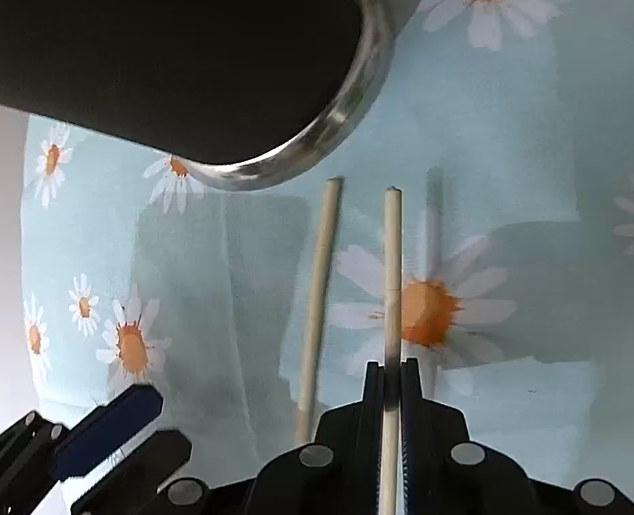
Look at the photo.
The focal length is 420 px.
the spot at pixel <484, 372>-the spot at pixel <61, 181> closer to camera:
the spot at pixel <484, 372>
greater camera distance (the spot at pixel <556, 128>, the spot at pixel <146, 218>):
the spot at pixel <146, 218>
the spot at pixel <534, 326> camera distance:
0.123 metres
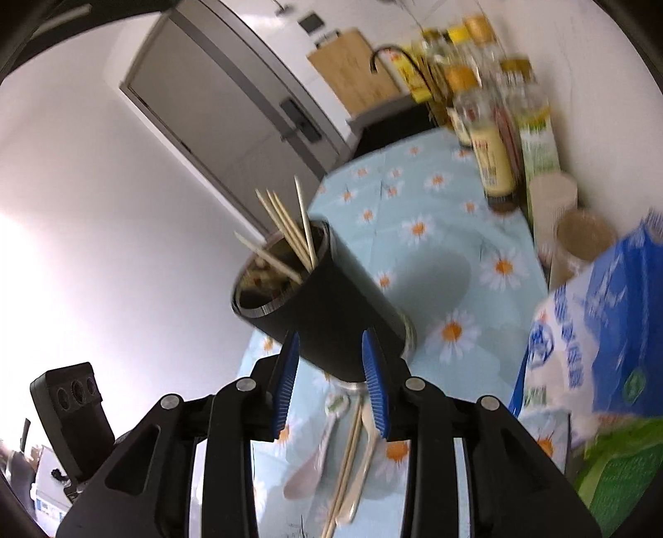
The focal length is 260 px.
the spot at pixel <175, 128>-the spot at pixel <523, 261> closer to camera:
the spot at pixel <523, 261>
greater camera distance (the spot at pixel <337, 333>, the spot at pixel <245, 195>):
the spot at pixel <245, 195>
the spot at pixel <224, 397> camera distance:
0.067 metres
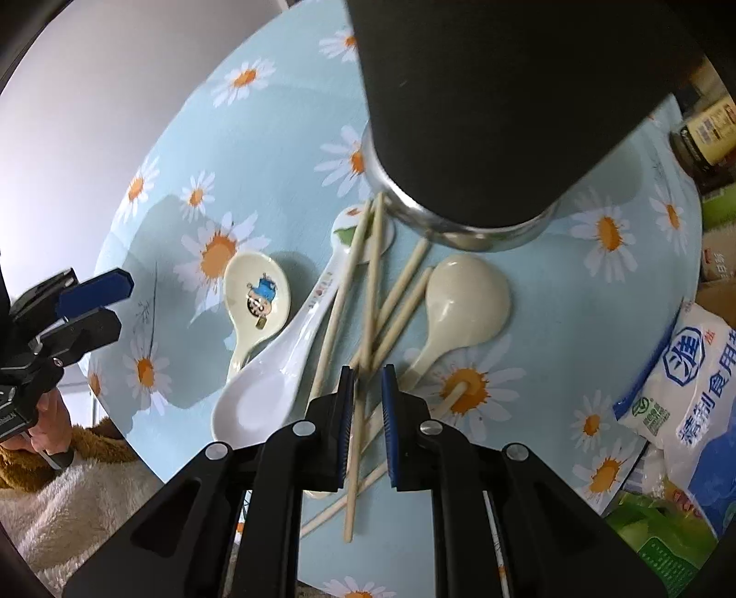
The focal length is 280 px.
greater camera distance (the spot at pixel <366, 328>, the spot at pixel <197, 129>):
the spot at pixel <197, 129>
the spot at pixel <168, 307> camera distance:
0.156 metres
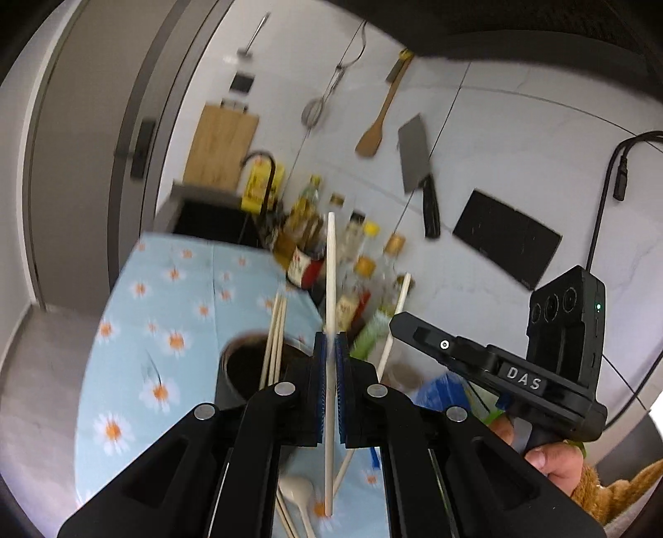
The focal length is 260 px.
greater camera distance (the spot at pixel <471, 229>, the spot at pixel <332, 115>):
the spot at pixel <332, 115>
the spot at pixel <515, 303> camera distance:
0.292 metres
